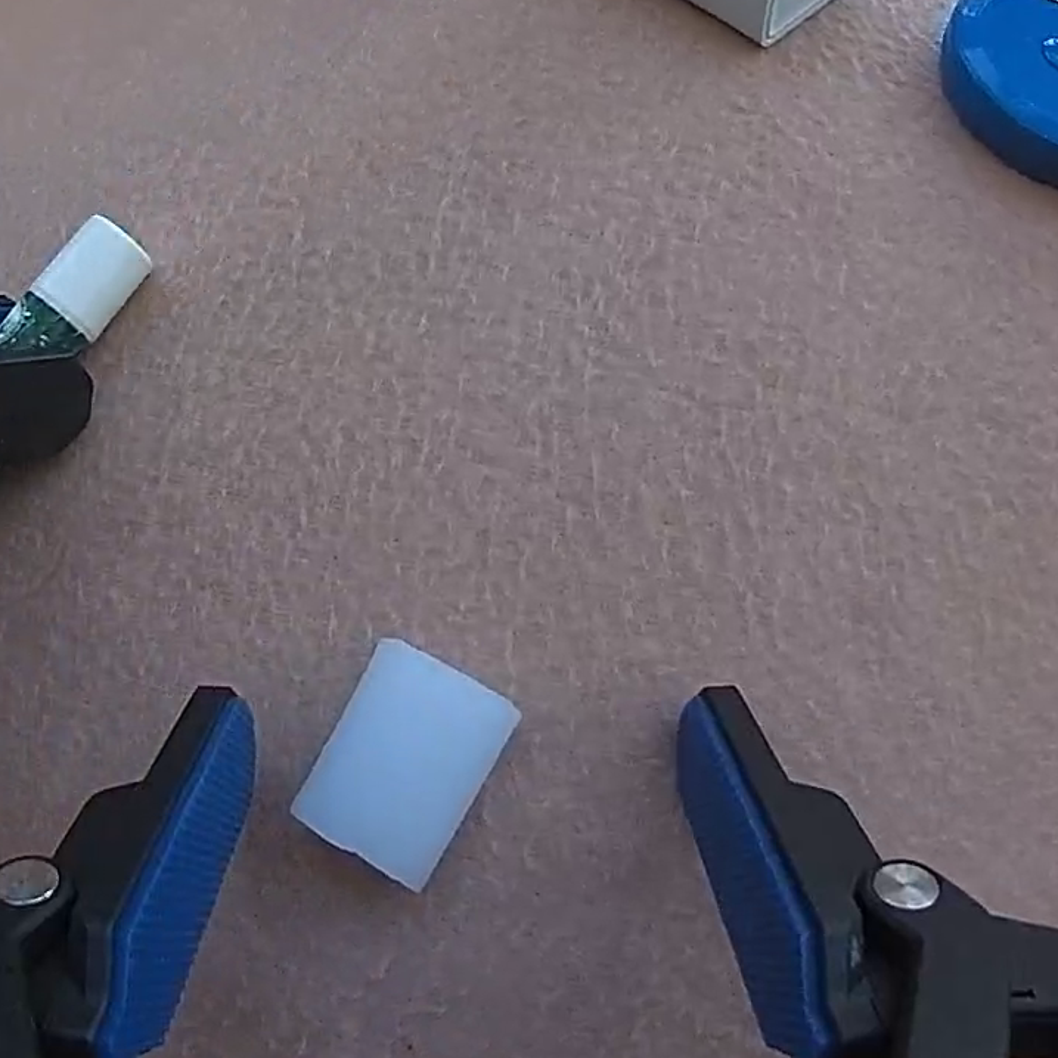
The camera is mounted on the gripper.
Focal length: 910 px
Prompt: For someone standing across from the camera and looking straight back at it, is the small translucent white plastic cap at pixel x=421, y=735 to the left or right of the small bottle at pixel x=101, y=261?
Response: Left

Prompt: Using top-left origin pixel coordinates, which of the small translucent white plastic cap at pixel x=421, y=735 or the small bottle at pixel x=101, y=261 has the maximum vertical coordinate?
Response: The small translucent white plastic cap

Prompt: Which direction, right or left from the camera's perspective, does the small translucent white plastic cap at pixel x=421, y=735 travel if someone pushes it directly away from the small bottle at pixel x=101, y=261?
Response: Right

